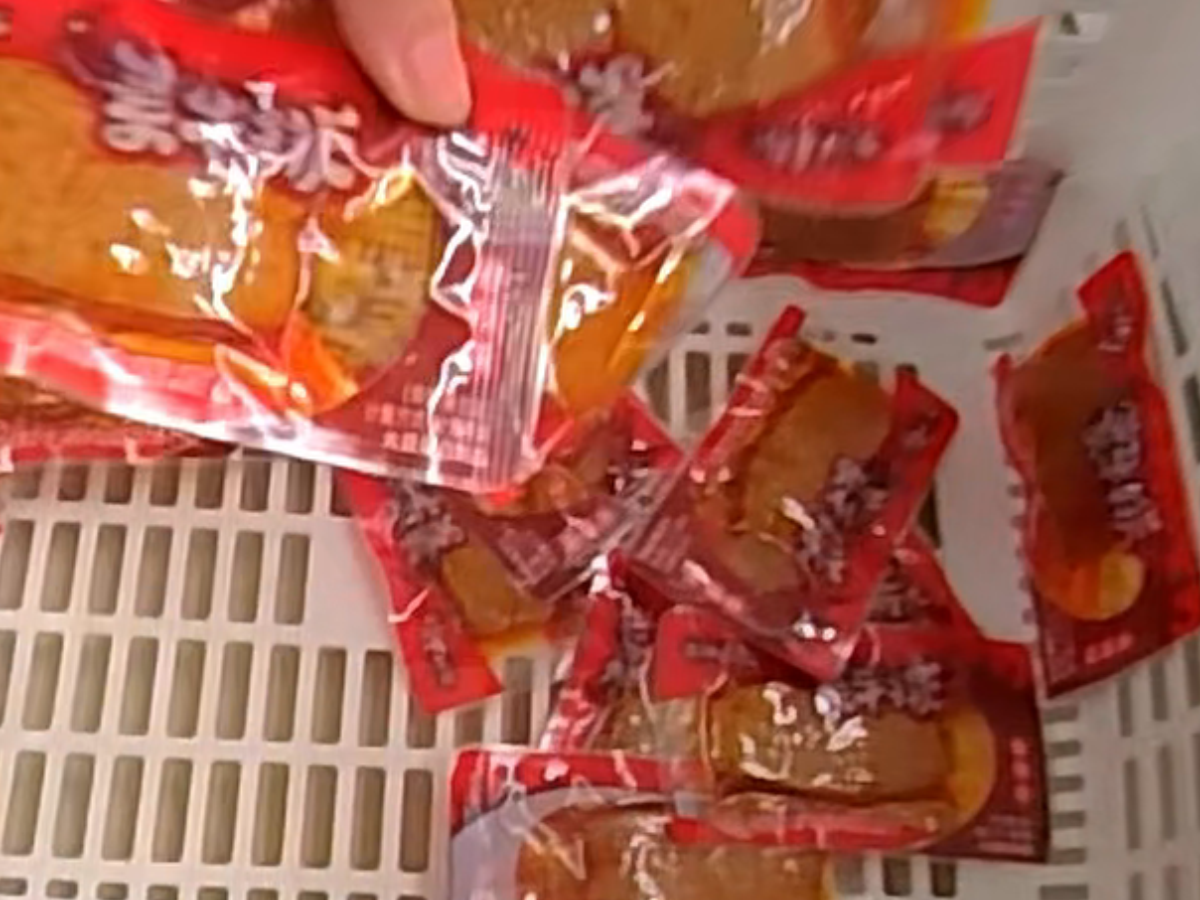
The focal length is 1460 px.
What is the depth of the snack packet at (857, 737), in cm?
40.7
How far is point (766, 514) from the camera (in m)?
0.421
